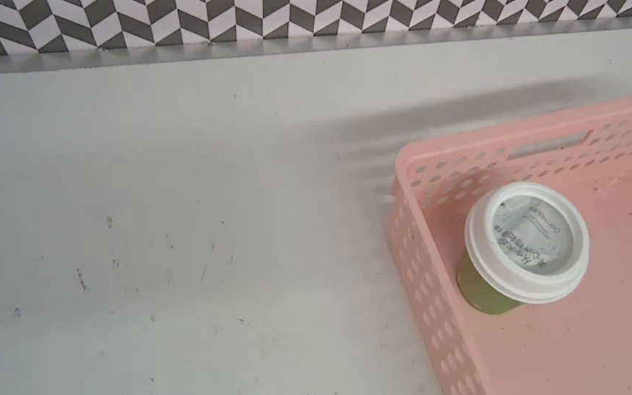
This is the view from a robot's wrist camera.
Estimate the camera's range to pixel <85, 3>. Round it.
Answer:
roughly 40 cm
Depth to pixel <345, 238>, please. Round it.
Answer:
roughly 37 cm
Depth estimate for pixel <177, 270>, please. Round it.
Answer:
roughly 35 cm
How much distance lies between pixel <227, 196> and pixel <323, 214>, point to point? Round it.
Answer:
roughly 8 cm
